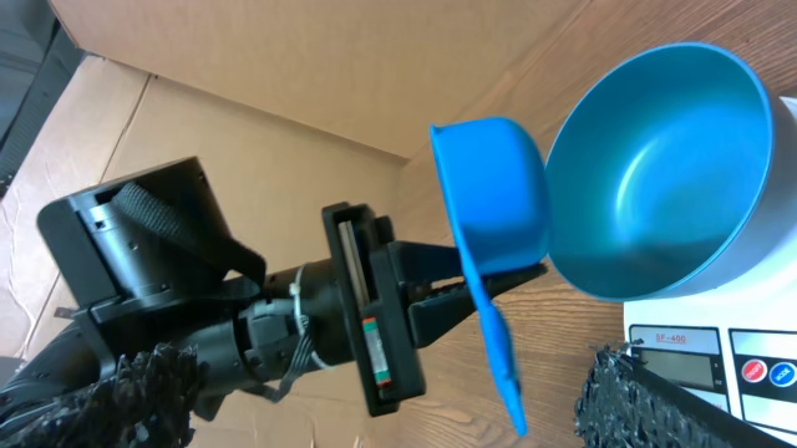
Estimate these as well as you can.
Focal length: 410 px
(1) In its own camera frame, must the tool tip rise or drop to point straight at the small smooth blue plastic scoop near (491, 172)? Reply in plain English.
Solution: In the wrist camera image, pointing straight at the small smooth blue plastic scoop near (491, 172) requires the gripper to move up.
(2) what sideways move puts the gripper in line with the small smooth blue plastic scoop near (491, 172)? Measure in cm. Round it. Reply in plain English.
Solution: The left-right offset of the small smooth blue plastic scoop near (491, 172) with respect to the end effector is 4 cm to the right.
(3) From the wrist camera, does the white scale near (717, 335) show up left or right of the gripper? Reply in plain English.
Solution: The side of the gripper that the white scale near (717, 335) is on is the right.
(4) How far am I from the blue bowl near (670, 167), measured at the fingertips? Measure in cm. Round it. Reply in plain English.
Solution: The blue bowl near (670, 167) sits 30 cm from the gripper's fingertips.
